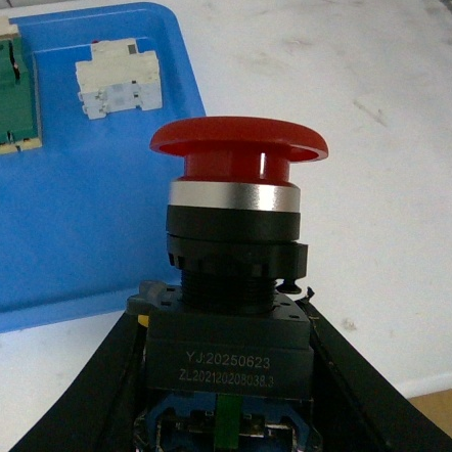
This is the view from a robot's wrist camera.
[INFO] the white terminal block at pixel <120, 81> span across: 7.3 cm
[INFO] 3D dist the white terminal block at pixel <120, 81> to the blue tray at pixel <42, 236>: 15.2 cm
